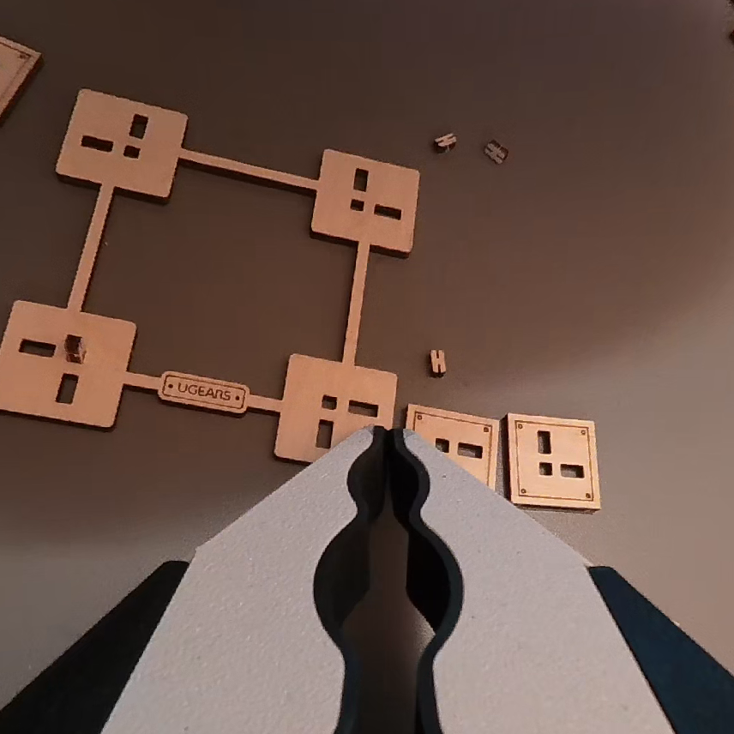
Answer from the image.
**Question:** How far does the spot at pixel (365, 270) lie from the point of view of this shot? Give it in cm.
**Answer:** Close to 17.9 centimeters.

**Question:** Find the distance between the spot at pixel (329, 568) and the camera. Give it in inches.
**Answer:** It's 3.7 inches away.

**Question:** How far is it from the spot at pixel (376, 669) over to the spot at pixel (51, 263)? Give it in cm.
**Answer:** About 11.5 centimeters.

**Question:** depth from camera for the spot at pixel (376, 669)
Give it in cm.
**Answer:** Approximately 13.4 centimeters.

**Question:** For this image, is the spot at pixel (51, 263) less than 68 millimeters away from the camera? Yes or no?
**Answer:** No.

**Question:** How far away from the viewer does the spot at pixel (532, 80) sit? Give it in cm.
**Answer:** Its depth is about 21.9 centimeters.

